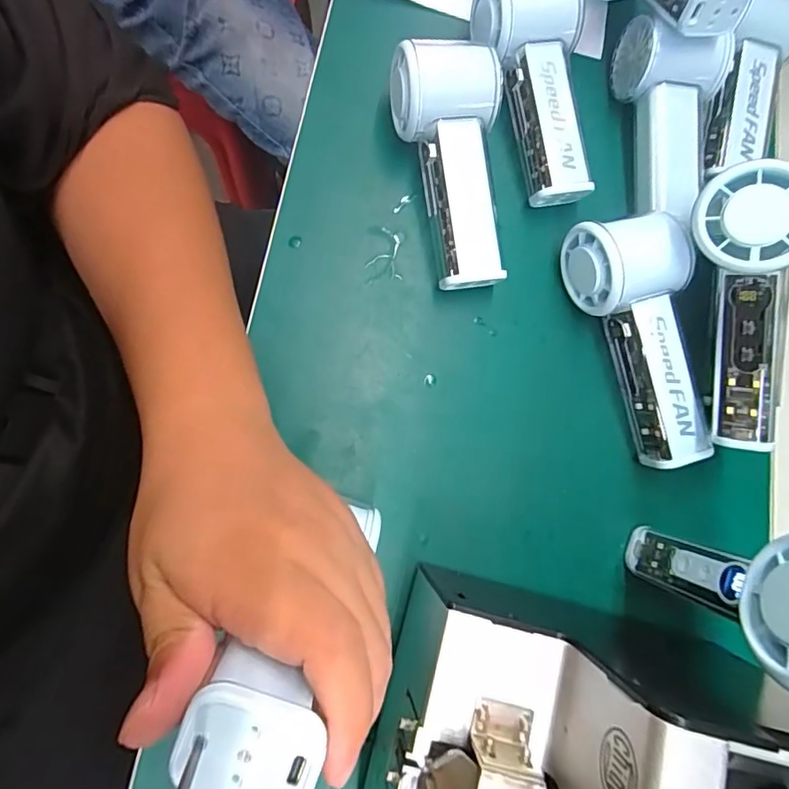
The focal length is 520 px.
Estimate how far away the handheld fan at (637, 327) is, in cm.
31.2
